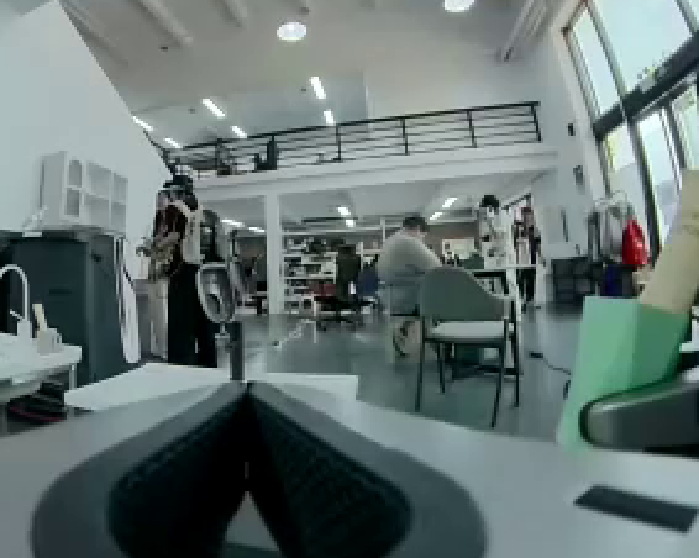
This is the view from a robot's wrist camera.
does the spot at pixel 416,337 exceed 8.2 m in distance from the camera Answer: No.
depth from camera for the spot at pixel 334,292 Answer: 5.38 m.
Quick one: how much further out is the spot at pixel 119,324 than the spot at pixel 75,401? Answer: 1.06 m.
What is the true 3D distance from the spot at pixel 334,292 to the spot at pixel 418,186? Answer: 2.50 m.
